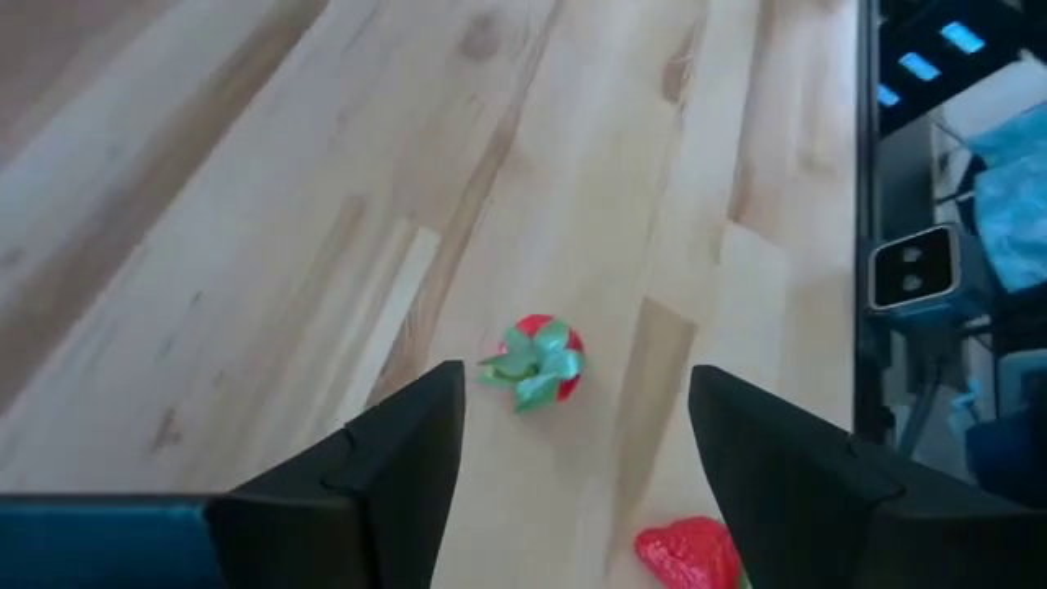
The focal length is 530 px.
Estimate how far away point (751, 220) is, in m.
0.294
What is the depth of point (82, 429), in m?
0.150
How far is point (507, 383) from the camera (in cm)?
20.5
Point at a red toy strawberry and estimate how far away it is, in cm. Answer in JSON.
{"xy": [535, 365], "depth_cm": 18.4}
